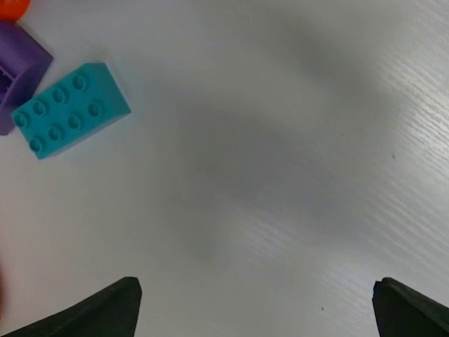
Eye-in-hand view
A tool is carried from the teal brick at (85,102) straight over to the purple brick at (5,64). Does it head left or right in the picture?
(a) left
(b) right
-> (a) left
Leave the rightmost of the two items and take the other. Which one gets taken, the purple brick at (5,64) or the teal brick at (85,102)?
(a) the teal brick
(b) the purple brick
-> (b) the purple brick
